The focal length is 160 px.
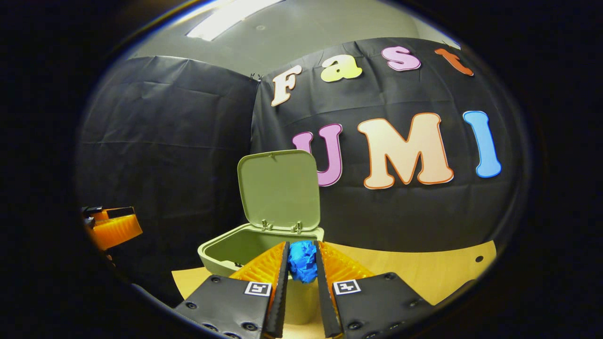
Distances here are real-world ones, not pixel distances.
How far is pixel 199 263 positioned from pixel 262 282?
1157 millimetres

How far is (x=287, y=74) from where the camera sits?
88.1 cm

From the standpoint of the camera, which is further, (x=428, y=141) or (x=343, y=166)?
(x=343, y=166)

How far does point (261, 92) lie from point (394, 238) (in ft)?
4.583

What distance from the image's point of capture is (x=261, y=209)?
0.347 meters

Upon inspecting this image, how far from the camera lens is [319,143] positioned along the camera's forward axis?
2.322 ft

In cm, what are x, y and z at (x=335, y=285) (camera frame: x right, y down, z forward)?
(1.9, 7.0, 6.0)

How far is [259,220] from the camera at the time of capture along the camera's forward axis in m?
0.350

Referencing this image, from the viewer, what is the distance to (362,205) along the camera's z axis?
22.52 inches

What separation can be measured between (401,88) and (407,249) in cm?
77.8

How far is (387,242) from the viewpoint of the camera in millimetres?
490

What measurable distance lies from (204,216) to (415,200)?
1.063 metres

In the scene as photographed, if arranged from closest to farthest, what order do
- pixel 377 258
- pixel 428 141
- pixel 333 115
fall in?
pixel 428 141 < pixel 377 258 < pixel 333 115

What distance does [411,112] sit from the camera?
0.437 metres

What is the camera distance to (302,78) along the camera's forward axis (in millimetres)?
790

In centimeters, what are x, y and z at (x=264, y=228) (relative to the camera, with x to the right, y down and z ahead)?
(-9.1, 15.3, 33.9)

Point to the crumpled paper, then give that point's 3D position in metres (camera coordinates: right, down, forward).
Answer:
(302,261), at (0.000, 0.081, 0.104)

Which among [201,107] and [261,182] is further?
[201,107]
